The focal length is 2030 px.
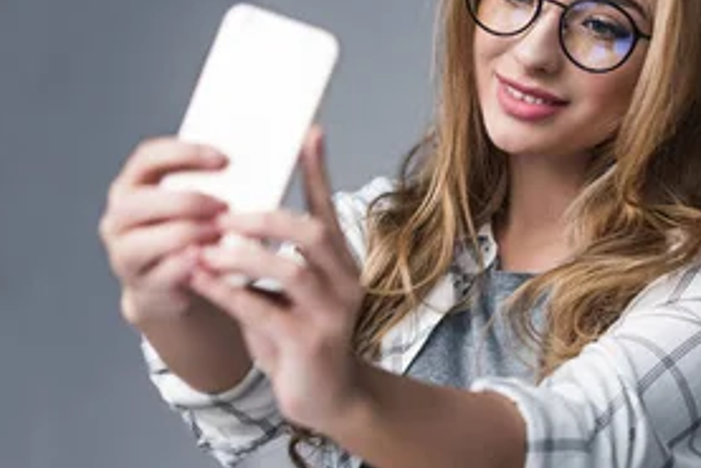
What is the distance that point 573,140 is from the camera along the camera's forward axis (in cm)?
198

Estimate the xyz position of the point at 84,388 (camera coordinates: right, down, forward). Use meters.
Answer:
(-0.51, 0.30, 3.90)

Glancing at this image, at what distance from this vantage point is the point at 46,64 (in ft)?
12.4

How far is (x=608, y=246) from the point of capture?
1948mm

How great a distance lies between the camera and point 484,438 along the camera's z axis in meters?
1.54

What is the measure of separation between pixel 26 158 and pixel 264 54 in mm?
2561

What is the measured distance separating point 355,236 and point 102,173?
5.84ft

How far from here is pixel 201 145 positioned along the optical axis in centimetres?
124

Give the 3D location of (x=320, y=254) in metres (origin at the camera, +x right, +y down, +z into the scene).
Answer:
(-0.02, 0.01, 1.21)

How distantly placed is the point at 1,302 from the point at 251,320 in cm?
254

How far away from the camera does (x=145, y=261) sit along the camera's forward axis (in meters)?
1.27

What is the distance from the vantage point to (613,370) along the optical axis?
1.69 metres

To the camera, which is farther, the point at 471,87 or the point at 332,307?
the point at 471,87

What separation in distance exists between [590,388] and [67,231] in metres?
2.28

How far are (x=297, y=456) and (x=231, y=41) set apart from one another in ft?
2.50

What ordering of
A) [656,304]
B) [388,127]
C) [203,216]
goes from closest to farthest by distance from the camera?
[203,216] < [656,304] < [388,127]

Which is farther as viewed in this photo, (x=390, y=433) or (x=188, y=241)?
(x=390, y=433)

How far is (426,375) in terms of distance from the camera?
201 centimetres

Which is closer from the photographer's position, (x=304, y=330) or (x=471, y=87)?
(x=304, y=330)

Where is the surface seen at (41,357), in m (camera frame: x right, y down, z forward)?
(-0.58, 0.23, 3.81)

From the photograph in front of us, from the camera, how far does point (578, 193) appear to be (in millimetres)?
2073

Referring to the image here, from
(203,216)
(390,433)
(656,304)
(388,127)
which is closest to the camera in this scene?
(203,216)

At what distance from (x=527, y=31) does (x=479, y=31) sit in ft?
0.33
